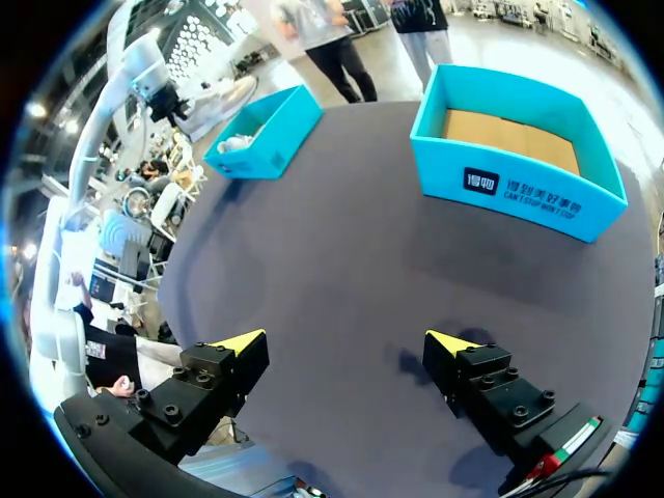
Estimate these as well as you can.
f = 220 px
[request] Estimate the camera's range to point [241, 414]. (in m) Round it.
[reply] 0.37m
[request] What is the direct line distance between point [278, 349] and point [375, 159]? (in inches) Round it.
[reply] 18in
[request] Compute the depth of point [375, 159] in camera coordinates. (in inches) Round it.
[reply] 18in
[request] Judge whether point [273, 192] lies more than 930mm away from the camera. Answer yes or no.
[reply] no
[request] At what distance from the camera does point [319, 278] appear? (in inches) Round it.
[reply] 16in
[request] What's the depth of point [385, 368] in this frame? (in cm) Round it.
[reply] 31cm
